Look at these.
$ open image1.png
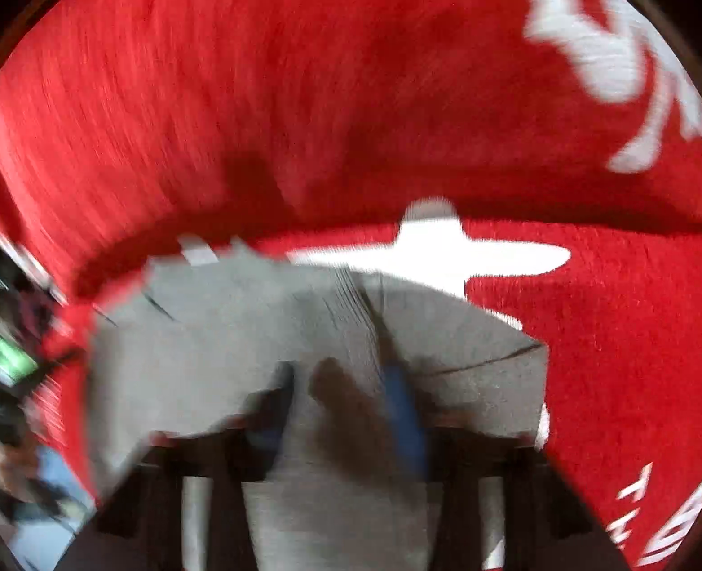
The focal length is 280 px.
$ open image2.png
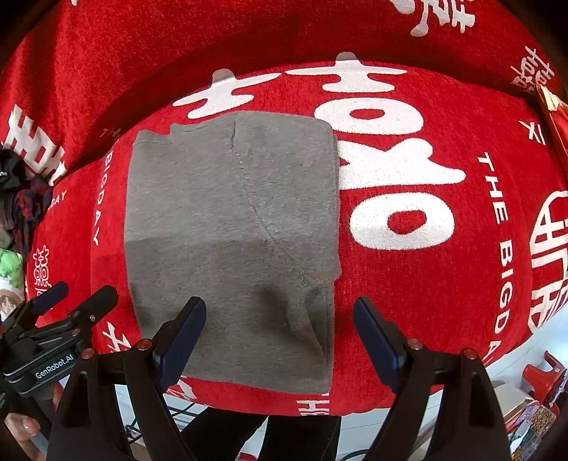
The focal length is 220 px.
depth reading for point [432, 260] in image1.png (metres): 0.190
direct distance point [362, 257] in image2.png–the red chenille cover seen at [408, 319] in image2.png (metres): 0.086
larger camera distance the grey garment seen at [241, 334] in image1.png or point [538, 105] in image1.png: grey garment seen at [241, 334] in image1.png
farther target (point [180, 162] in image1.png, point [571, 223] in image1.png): point [571, 223] in image1.png
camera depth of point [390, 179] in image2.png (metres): 0.206
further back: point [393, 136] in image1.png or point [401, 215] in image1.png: point [401, 215] in image1.png
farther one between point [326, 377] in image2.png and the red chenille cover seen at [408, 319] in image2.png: red chenille cover seen at [408, 319] in image2.png
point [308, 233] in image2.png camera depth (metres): 0.169
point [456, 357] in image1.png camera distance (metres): 0.146
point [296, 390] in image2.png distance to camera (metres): 0.160
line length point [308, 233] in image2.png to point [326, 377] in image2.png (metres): 0.123
